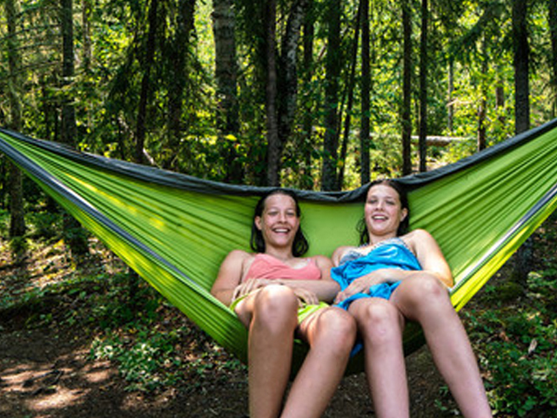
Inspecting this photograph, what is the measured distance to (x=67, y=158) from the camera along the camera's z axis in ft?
8.94

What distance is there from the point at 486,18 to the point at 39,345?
3653 mm

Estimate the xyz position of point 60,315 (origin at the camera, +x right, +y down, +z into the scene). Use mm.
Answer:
(-1518, 752, 5409)

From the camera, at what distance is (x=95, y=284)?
228 inches

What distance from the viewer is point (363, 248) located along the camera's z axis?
247 cm

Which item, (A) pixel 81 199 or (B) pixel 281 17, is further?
(B) pixel 281 17

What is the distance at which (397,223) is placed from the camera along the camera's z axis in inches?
101

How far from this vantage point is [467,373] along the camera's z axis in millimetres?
1799

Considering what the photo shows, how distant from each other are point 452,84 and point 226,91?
819 centimetres

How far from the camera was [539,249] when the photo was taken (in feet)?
19.6

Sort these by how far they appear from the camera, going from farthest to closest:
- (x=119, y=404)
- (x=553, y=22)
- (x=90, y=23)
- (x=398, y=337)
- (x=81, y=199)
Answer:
(x=90, y=23) → (x=553, y=22) → (x=119, y=404) → (x=81, y=199) → (x=398, y=337)

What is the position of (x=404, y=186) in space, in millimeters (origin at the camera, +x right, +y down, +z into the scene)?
(465, -81, 2685)

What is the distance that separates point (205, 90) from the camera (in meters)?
4.54

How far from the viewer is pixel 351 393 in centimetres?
339

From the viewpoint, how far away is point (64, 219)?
7.71 meters

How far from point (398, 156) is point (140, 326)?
208 inches

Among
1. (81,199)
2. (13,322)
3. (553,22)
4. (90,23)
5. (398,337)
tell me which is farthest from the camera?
(90,23)

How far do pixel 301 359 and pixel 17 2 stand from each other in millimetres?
6900

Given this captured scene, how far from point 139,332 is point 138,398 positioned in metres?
0.91

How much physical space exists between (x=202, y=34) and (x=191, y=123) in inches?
485

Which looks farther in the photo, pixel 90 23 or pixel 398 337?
pixel 90 23

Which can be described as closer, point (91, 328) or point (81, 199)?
point (81, 199)

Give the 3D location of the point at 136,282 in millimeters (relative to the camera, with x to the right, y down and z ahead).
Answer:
(-892, 469, 4850)
